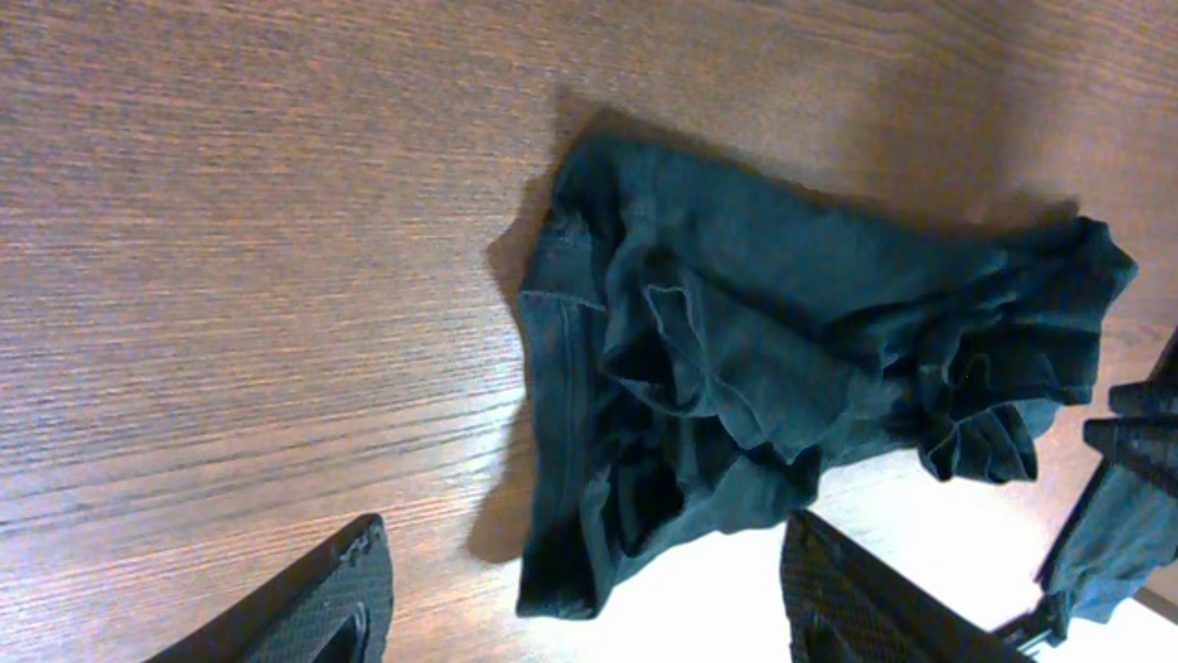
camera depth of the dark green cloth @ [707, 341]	21.7 cm.
